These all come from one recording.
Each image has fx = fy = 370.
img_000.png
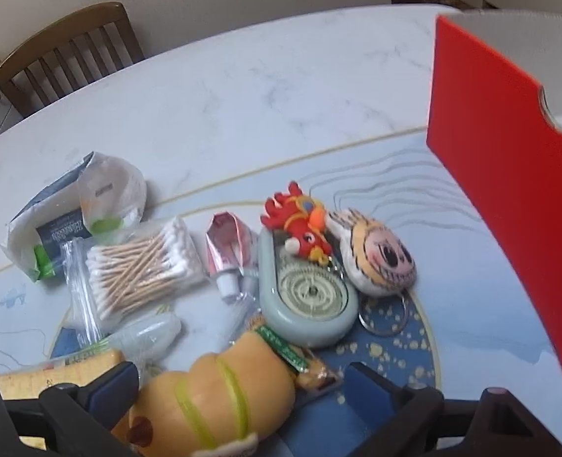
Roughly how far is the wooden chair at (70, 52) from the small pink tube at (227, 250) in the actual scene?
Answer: 106.9 cm
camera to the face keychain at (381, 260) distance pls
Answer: 17.6 cm
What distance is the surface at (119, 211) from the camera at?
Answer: 24.9 cm
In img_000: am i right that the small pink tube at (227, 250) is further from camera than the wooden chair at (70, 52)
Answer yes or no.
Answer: no
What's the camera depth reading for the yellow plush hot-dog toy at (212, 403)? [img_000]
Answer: 13.1 cm
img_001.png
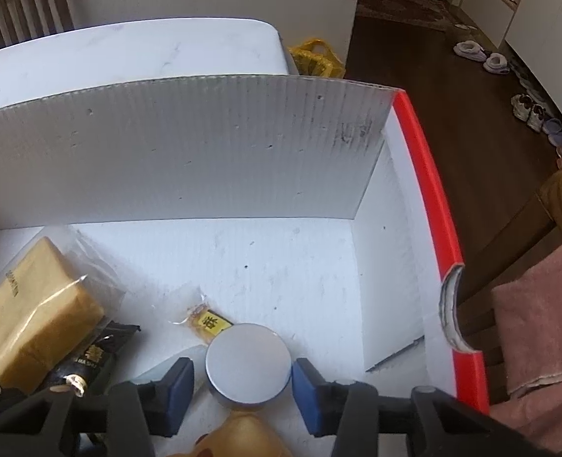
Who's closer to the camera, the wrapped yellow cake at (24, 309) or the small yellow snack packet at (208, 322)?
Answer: the wrapped yellow cake
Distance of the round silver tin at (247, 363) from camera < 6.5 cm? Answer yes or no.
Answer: no
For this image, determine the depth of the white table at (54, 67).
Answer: 33.7 cm
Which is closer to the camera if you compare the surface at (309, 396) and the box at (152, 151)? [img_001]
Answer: the surface at (309, 396)
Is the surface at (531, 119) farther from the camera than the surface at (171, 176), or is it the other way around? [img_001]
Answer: the surface at (531, 119)
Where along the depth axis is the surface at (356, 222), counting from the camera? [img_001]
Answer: 23.0 cm
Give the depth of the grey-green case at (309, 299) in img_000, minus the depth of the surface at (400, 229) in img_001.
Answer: 3.8 cm
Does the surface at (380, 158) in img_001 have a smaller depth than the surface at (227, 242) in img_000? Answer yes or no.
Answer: yes
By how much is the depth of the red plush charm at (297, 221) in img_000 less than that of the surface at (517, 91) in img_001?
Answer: 154.2 cm
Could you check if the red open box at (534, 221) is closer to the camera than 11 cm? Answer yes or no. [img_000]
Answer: no
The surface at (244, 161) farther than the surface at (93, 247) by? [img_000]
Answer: 5.9 cm
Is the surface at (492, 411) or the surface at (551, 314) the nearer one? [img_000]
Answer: the surface at (492, 411)
